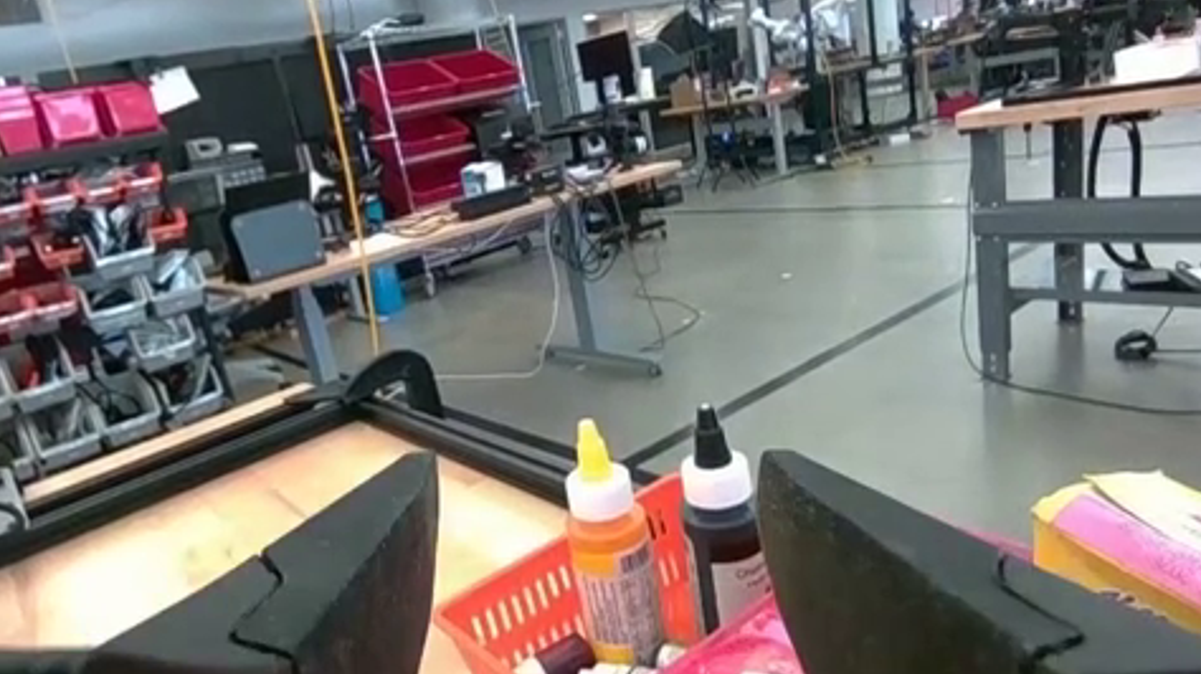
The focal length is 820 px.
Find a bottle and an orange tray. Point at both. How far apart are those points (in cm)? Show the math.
Bottle: pixel (609, 540), depth ≈ 33.8 cm
Orange tray: pixel (515, 614), depth ≈ 36.5 cm
Difference across the image ≈ 5.5 cm
Depth difference = 36.5 − 33.8 = 2.7 cm
Straight-line distance = √(difference across the image² + depth difference²) = √(5.5² + 2.7²) = 6.1 cm
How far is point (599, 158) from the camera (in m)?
3.27
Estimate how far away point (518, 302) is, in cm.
466.8
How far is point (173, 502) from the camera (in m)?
0.67
